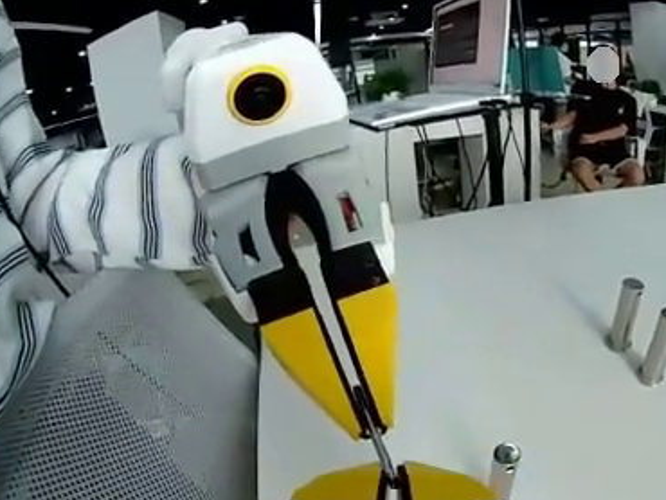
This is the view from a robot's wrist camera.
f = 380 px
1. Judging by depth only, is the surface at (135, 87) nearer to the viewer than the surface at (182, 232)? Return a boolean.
False
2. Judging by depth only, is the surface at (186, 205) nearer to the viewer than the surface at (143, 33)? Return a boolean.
True
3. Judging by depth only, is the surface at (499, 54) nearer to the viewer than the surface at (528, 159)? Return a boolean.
True
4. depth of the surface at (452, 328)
I'd estimate 34 cm.
